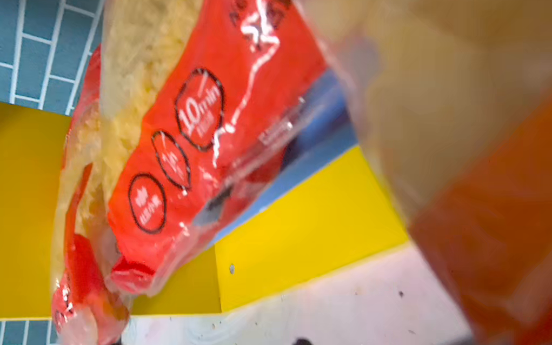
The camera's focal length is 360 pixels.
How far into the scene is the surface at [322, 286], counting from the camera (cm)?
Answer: 30.8 centimetres
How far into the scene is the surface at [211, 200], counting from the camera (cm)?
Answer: 11.1 centimetres
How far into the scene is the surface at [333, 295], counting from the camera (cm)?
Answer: 29.9 centimetres
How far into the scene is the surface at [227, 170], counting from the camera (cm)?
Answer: 10.5 centimetres
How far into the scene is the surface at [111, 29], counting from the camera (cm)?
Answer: 14.7 centimetres
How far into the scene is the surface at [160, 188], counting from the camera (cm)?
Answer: 12.2 centimetres
